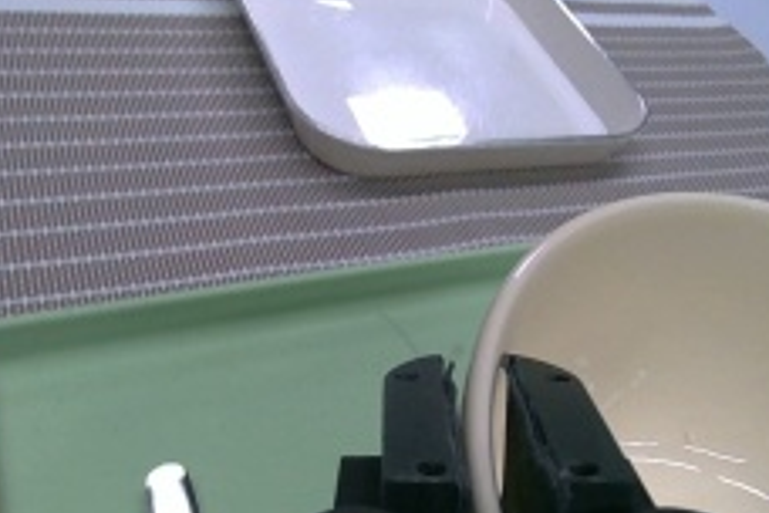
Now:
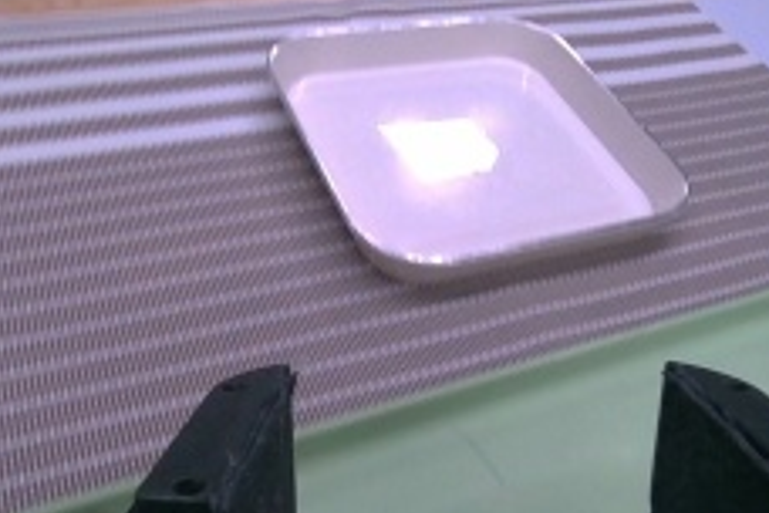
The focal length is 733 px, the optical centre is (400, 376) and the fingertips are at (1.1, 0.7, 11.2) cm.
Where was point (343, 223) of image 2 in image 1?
[283, 110]
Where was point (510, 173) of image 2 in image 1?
[465, 84]
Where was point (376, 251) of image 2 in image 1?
[314, 131]
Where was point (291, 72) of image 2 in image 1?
out of view
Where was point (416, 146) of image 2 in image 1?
[371, 51]
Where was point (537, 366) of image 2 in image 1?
[474, 257]
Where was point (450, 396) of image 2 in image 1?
[378, 276]
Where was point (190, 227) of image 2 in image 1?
[118, 95]
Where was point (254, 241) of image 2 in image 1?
[187, 117]
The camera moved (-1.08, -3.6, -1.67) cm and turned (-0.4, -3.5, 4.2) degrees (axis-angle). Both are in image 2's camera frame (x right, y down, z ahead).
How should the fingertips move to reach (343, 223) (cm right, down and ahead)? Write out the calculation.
Same point in image 1: (283, 110)
Lens distortion: small
Without the rotation = (283, 110) rotated by (0.4, 3.5, -4.2) degrees = (309, 114)
Disparity in y = 114 - 223 = -109 px
Pixels from centre = 114 - 376 = -262 px
Depth = (focal length × move down - pixels from centre × move ahead) / disparity = (733 × (-3.6) - (-262) × (-1.67)) / (-109) = (-2638.8 - 437.54) / (-109) = -3076.34 / (-109) = 28.2 cm
Right of the camera = (x - centre x) × depth / focal length = (343 - 400) × 28.2 / 733 = -2.2 cm
Down from the camera = (y - centre y) × depth / focal length = (223 - 376) × 28.2 / 733 = -5.9 cm
From the fingertips = (right, down, depth) - fingertips = (-2.2, -5.9, 28.2) - (1.1, 0.7, 11.2) = (-3.3, -6.6, 17.0) cm
Would the fingertips close on that exact spot? no
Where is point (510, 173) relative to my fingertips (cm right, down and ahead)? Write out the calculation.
Same point in image 1: (465, 84)
Lens distortion: small
Without the rotation = (465, 84) rotated by (0.4, 3.5, -4.2) degrees = (489, 70)
Disparity in y = 70 - 173 = -103 px
Pixels from centre = 70 - 376 = -306 px
Depth = (focal length × move down - pixels from centre × move ahead) / disparity = (733 × (-3.6) - (-306) × (-1.67)) / (-103) = (-2638.8 - 511.02) / (-103) = -3149.82 / (-103) = 30.6 cm
Right of the camera = (x - centre x) × depth / focal length = (510 - 400) × 30.6 / 733 = 4.6 cm
Down from the camera = (y - centre y) × depth / focal length = (173 - 376) × 30.6 / 733 = -8.5 cm
From the fingertips = (right, down, depth) - fingertips = (4.6, -8.5, 30.6) - (1.1, 0.7, 11.2) = (3.5, -9.2, 19.4) cm
Would the fingertips close on that exact spot? no
